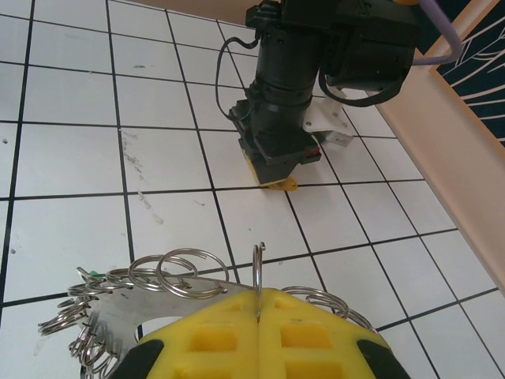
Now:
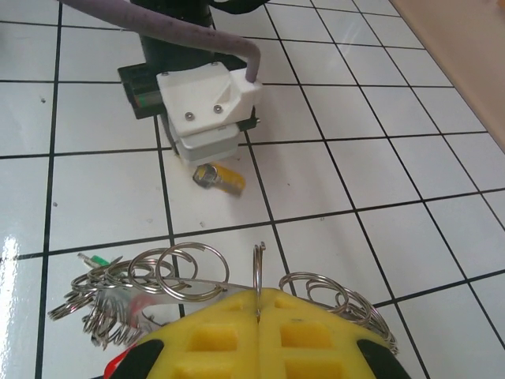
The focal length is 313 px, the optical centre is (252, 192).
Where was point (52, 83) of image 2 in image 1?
[16, 123]
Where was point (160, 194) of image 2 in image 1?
[125, 240]
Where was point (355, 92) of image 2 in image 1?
hidden
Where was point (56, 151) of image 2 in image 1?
[17, 194]
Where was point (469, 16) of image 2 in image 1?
[406, 80]
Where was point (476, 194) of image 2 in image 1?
[415, 237]
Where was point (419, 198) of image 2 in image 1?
[367, 242]
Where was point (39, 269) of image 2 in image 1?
out of view
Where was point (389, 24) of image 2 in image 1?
hidden
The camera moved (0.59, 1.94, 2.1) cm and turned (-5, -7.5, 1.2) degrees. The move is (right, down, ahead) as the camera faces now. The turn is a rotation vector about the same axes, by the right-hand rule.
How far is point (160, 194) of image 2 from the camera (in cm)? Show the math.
Same point in image 1: (125, 240)
Lens distortion: small
With the camera's turn undone = (125, 240) rotated by (5, 7.5, -1.2) degrees = (172, 213)
Disparity in y = 213 − 194 = 19 px
Pixels from centre = 213 − 192 = 21 px
Depth = (focal length × move down − pixels from centre × move ahead) ÷ disparity = (313 × 1.94 − 21 × 2.1) ÷ 19 = (607.22 − 44.1) ÷ 19 = 563.12 ÷ 19 = 29.6 cm
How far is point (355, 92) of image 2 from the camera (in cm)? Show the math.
Same point in image 1: hidden, so can't triangulate
Depth ≈ 45.7 cm
